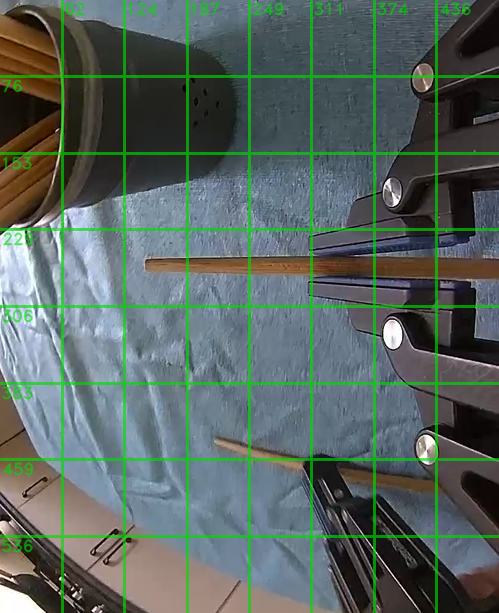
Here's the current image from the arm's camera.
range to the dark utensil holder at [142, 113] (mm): 107
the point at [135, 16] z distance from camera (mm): 157
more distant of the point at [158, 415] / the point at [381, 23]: point at [158, 415]
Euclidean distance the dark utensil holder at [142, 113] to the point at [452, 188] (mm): 97
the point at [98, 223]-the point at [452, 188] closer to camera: point at [452, 188]
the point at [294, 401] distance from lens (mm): 211
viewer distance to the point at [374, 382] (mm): 182
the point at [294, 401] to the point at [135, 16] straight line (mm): 244
